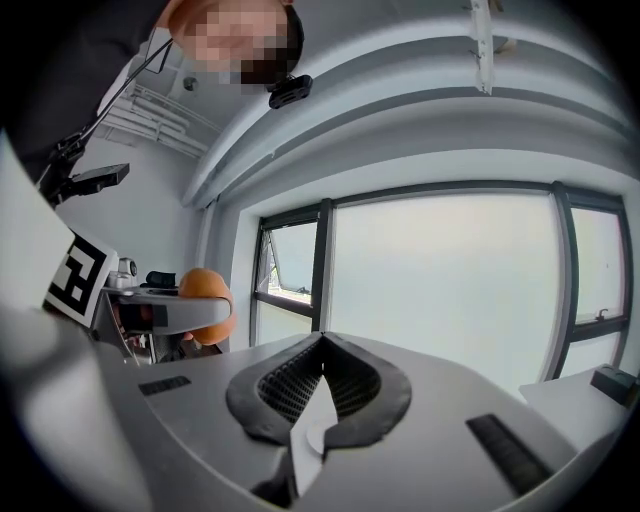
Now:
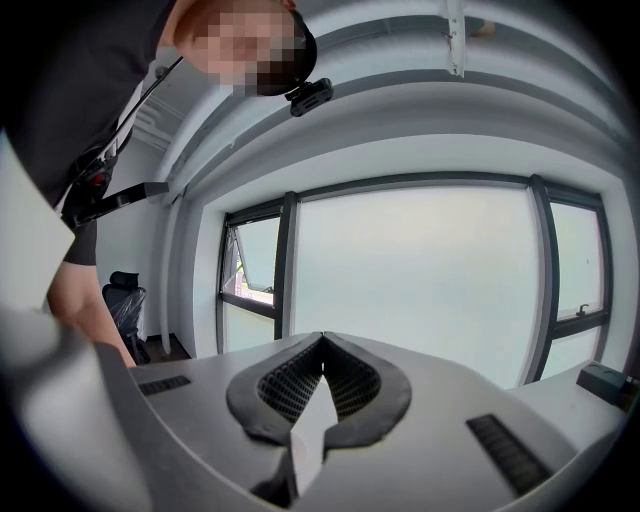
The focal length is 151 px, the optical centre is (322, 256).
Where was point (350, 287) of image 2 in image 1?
[385, 288]
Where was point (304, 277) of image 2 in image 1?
[340, 279]
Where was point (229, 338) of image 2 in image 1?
[262, 336]
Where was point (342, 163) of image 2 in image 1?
[379, 174]
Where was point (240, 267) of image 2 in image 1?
[273, 268]
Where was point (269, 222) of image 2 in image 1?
[304, 227]
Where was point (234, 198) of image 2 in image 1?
[270, 203]
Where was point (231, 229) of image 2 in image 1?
[266, 233]
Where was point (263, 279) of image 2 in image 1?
[296, 280]
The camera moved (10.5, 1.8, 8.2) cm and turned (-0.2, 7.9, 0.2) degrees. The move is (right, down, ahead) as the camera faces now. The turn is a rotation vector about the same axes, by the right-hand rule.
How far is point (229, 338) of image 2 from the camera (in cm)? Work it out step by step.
Match in image 1: (262, 336)
Lens distortion: too large to triangulate
Depth ≈ 137.3 cm
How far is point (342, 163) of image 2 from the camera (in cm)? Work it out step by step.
Match in image 1: (379, 174)
Lens distortion: too large to triangulate
Depth ≈ 70.6 cm
